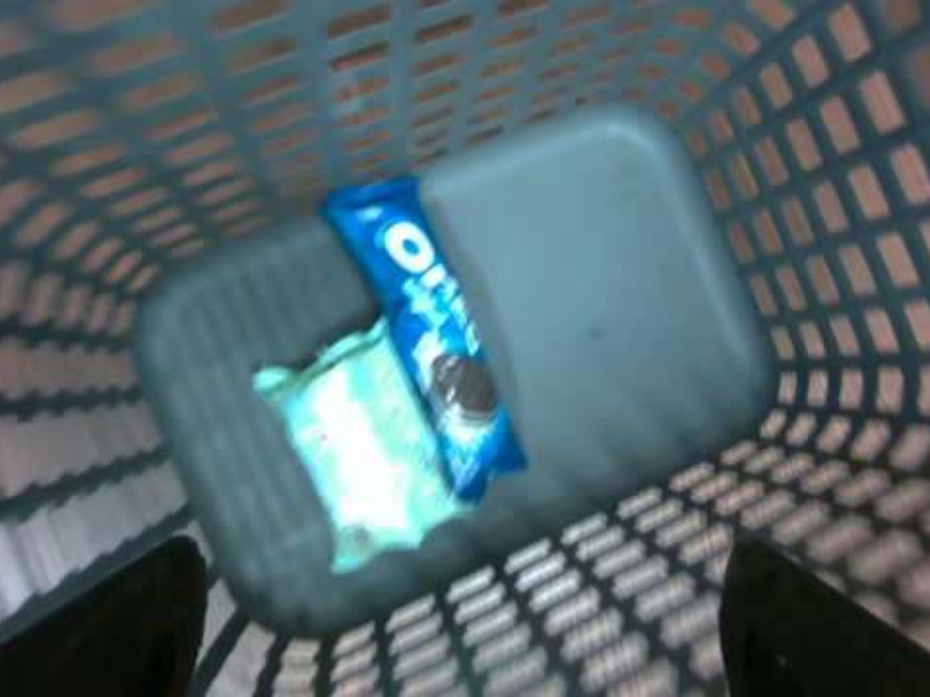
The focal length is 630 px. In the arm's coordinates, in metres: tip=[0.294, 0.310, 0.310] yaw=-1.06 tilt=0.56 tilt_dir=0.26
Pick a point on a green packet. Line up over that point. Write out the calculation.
Green packet: at (345, 403)
Spot straight below the gripper: (379, 451)
Error right in the image ≈ -0.020 m
Error up in the image ≈ 0.026 m
Image right, in the arm's axes = (cos(yaw), sin(yaw)) = (cos(-1.06), sin(-1.06)) = (0.489, -0.872)
Image up, in the arm's axes = (-sin(yaw), cos(yaw)) = (0.872, 0.489)
Move = error right × image right + error up × image up = -0.020 × (0.489, -0.872) + 0.026 × (0.872, 0.489) = (0.013, 0.030) m
Target = tip + move = (0.294, 0.310) + (0.013, 0.030) = (0.307, 0.340) m
Length of the move = √(0.013² + 0.030²) = 0.033 m
Lined up to begin with (within 0.02 m)? 0.033 ≥ 0.02, so no
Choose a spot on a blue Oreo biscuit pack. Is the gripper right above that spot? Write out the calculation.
Blue Oreo biscuit pack: at (376, 213)
Spot straight below the gripper: (379, 451)
Error right in the image ≈ -0.005 m
Error up in the image ≈ 0.135 m
Image right, in the arm's axes = (cos(yaw), sin(yaw)) = (cos(-1.06), sin(-1.06)) = (0.489, -0.872)
Image up, in the arm's axes = (-sin(yaw), cos(yaw)) = (0.872, 0.489)
Move = error right × image right + error up × image up = -0.005 × (0.489, -0.872) + 0.135 × (0.872, 0.489) = (0.115, 0.070) m
Target = tip + move = (0.294, 0.310) + (0.115, 0.070) = (0.409, 0.380) m
Length of the move = √(0.115² + 0.070²) = 0.135 m
Lined up (within 0.02 m)? 0.135 ≥ 0.02, so no
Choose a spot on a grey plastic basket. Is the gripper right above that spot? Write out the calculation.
Grey plastic basket: at (78, 138)
Spot straight below the gripper: (379, 451)
Error right in the image ≈ -0.111 m
Error up in the image ≈ 0.115 m
Image right, in the arm's axes = (cos(yaw), sin(yaw)) = (cos(-1.06), sin(-1.06)) = (0.489, -0.872)
Image up, in the arm's axes = (-sin(yaw), cos(yaw)) = (0.872, 0.489)
Move = error right × image right + error up × image up = -0.111 × (0.489, -0.872) + 0.115 × (0.872, 0.489) = (0.046, 0.153) m
Target = tip + move = (0.294, 0.310) + (0.046, 0.153) = (0.340, 0.463) m
Length of the move = √(0.046² + 0.153²) = 0.160 m
Lined up (within 0.02 m)? 0.160 ≥ 0.02, so no
